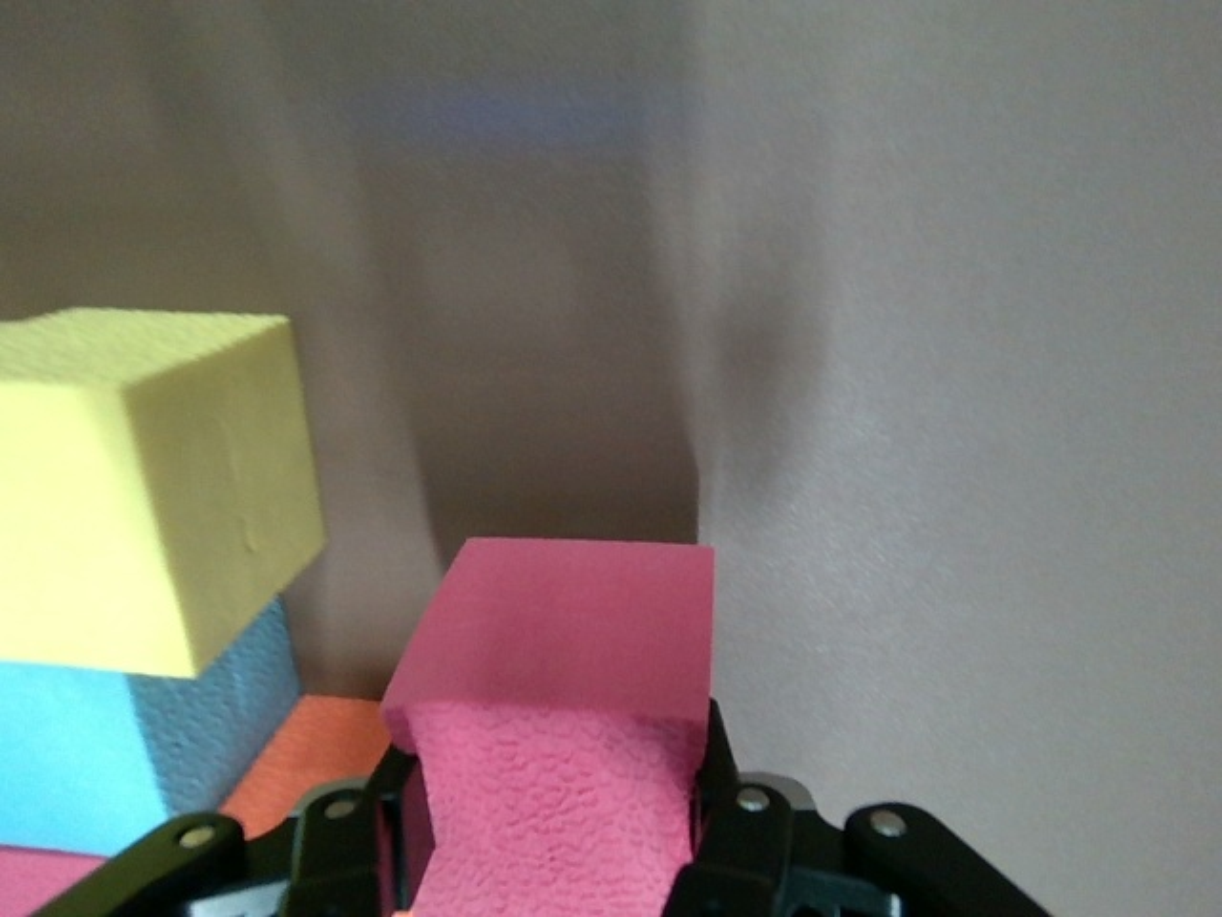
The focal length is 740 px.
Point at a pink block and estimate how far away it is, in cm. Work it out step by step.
Location: (548, 688)
Endpoints: (388, 727), (705, 727)
Span in pixels = 705 - 388 = 317 px
Physical span ≈ 5.4 cm
Depth = focal length × physical span / span in pixels = 740 × 5.4 / 317 = 12.6 cm
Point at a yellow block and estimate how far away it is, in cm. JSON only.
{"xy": [159, 486], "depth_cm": 13.8}
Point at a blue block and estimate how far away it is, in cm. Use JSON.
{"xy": [107, 753], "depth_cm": 16.2}
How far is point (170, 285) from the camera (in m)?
0.185
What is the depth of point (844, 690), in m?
0.207
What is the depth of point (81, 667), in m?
0.152
